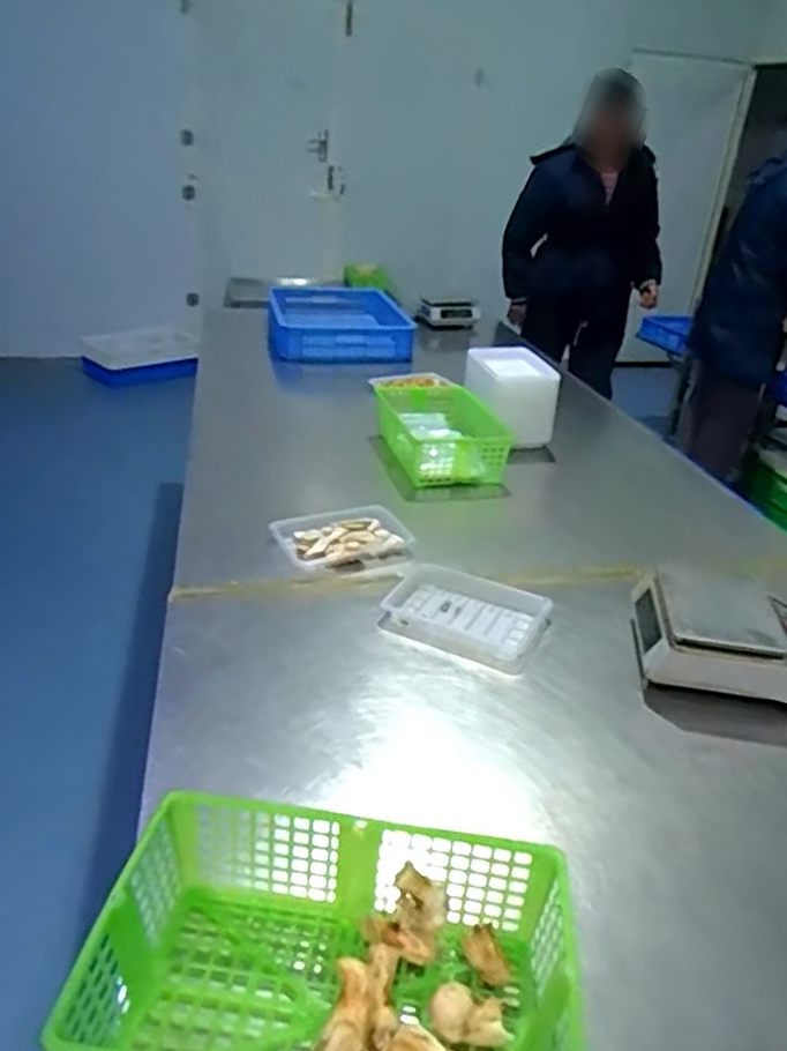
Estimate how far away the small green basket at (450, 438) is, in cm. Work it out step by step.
Opposite edges: (379, 433), (510, 434)
Physical size ~ 27.8 cm
Size in pixels = sqrt((510 - 379)**2 + (434 - 433)**2) = 131 px
Focal length ~ 770 px
Depth = focal length * physical size / size in pixels = 770 * 27.8 / 131 = 163.4 cm
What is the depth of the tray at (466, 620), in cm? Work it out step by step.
Opposite edges: (393, 589), (540, 641)
Physical size ~ 22.0 cm
Size in pixels = sqrt((540 - 393)**2 + (641 - 589)**2) = 156 px
Depth = focal length * physical size / size in pixels = 770 * 22.0 / 156 = 108.6 cm
